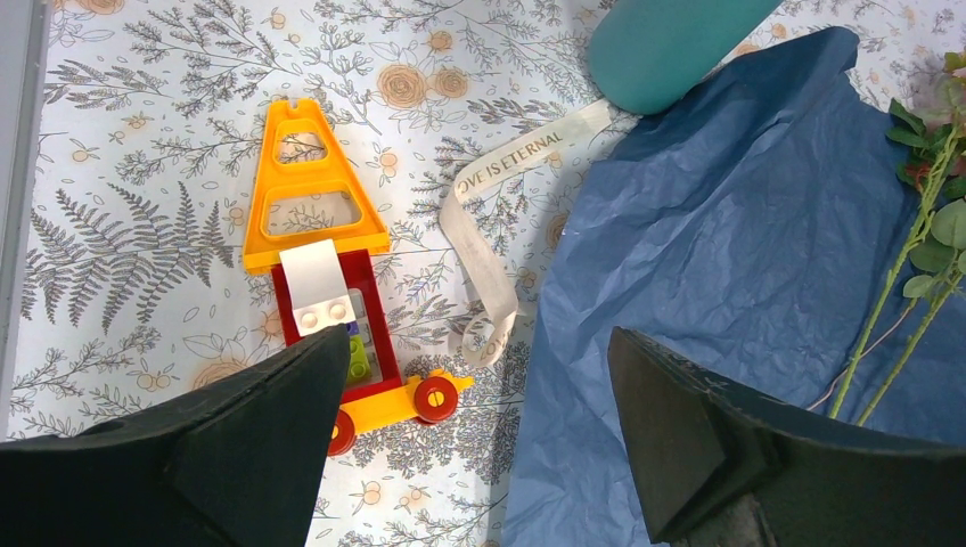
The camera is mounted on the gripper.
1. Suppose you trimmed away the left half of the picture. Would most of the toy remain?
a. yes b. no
b. no
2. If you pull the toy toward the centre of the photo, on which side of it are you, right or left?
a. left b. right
b. right
